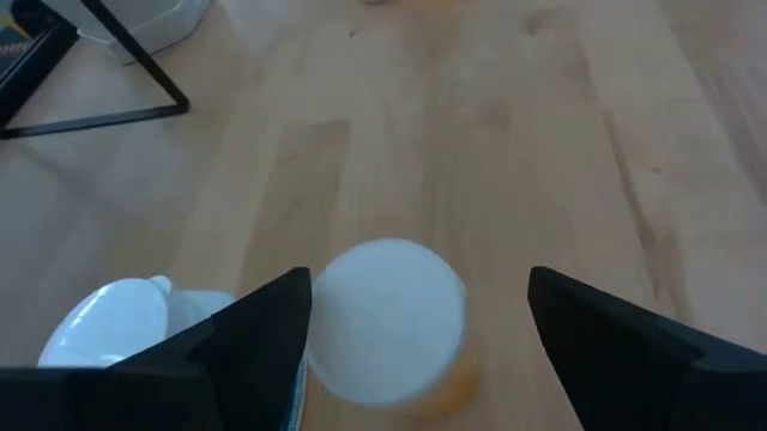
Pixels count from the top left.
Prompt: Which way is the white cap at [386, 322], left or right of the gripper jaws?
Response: Left.

